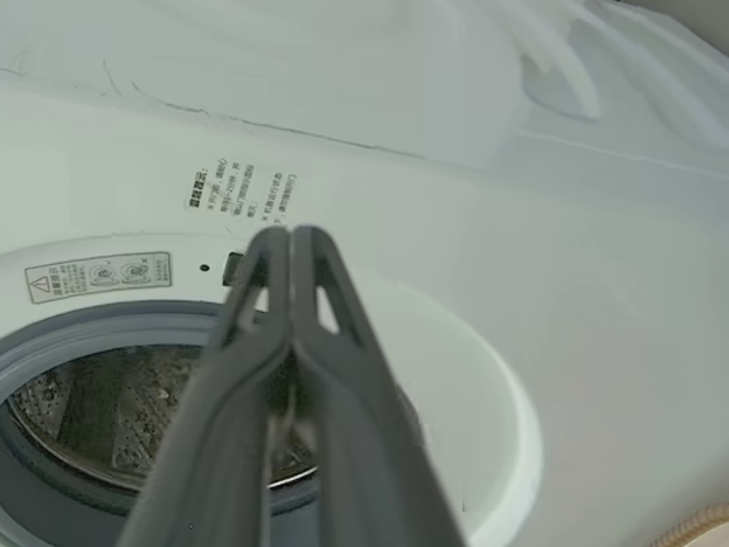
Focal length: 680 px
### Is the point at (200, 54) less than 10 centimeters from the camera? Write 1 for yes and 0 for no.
0

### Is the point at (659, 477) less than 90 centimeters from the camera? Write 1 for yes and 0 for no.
1

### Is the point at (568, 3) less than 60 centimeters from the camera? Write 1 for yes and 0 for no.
0

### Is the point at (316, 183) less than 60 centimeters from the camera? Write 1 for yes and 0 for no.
1

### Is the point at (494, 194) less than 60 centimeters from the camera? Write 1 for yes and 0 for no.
1

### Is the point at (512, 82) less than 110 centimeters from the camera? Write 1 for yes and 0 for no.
1

